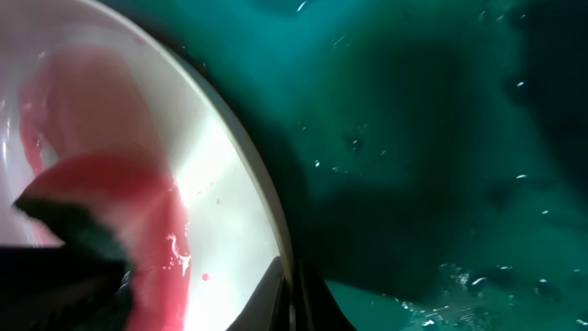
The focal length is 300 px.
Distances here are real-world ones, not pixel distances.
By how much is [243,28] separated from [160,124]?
48mm

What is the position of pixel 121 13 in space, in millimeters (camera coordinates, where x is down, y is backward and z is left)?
(-55, -107, 62)

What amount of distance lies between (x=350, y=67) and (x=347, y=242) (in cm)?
5.3

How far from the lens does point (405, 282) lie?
0.090 metres

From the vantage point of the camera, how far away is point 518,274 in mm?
77

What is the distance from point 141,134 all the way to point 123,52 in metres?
0.030

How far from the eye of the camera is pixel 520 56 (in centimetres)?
6.6

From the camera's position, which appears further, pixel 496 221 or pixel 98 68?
pixel 98 68

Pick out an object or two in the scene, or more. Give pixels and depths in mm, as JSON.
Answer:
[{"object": "tray floor", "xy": [414, 138], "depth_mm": 79}]

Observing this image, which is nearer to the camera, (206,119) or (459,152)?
(459,152)

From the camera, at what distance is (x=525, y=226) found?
0.242 feet

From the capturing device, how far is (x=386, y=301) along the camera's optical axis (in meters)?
0.094

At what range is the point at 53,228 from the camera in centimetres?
11.3

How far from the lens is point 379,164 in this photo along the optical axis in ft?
0.276

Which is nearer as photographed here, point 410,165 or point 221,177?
point 410,165

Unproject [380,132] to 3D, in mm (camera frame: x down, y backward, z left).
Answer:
(-9, -82, -25)

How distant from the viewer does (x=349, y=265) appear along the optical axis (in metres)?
0.096

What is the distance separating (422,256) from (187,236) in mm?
86
